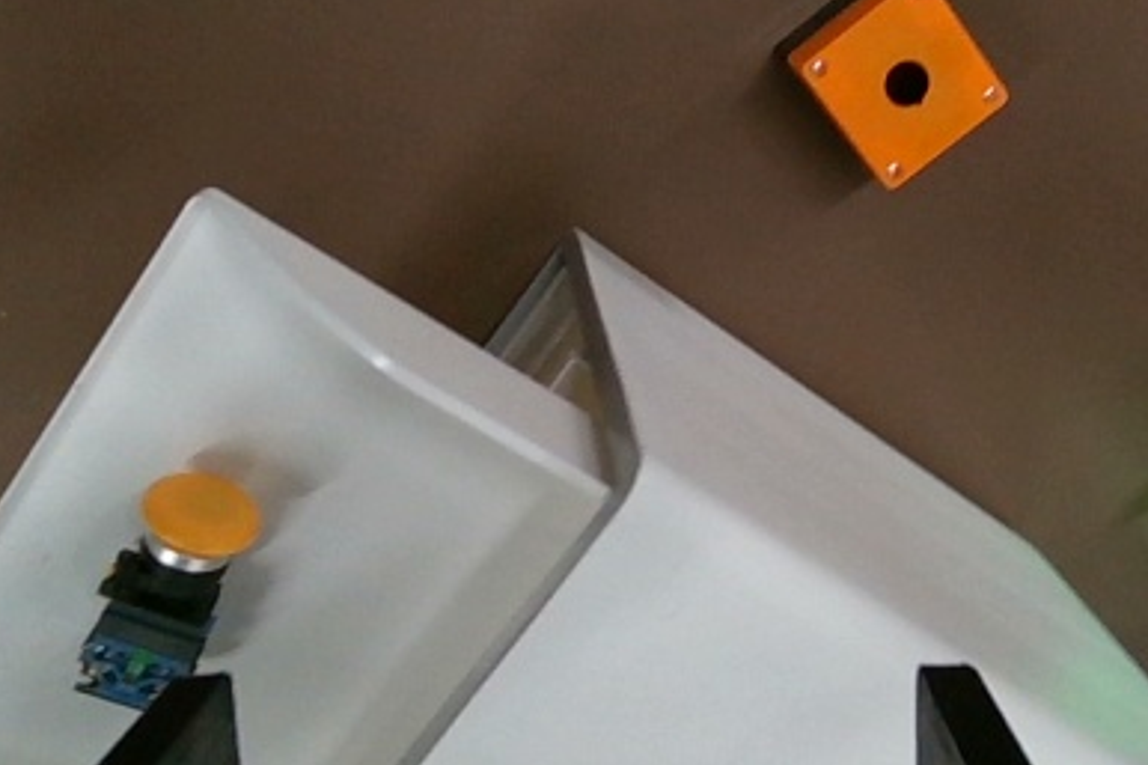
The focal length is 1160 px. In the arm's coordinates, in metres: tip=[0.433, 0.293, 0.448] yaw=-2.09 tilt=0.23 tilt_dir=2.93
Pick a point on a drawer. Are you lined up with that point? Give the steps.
Drawer: at (385, 415)
Where the gripper would land: (561, 98)
Gap right in the image: about -0.064 m
Gap up in the image: about -0.065 m
Image right, in the arm's axes = (cos(yaw), sin(yaw)) = (cos(-2.09), sin(-2.09)) = (-0.496, -0.868)
Image up, in the arm's axes = (-sin(yaw), cos(yaw)) = (0.868, -0.496)
Move = gap right * image right + gap up * image up = -0.064 * (-0.496, -0.868) + (-0.065) * (0.868, -0.496) = (-0.025, 0.088) m
New position = tip + move = (0.433, 0.293) + (-0.025, 0.088) = (0.408, 0.381) m
Distance to move = sqrt((-0.025)^2 + 0.088^2) = 0.091 m
Lined up (within 0.02 m)? 0.091 >= 0.02, so no
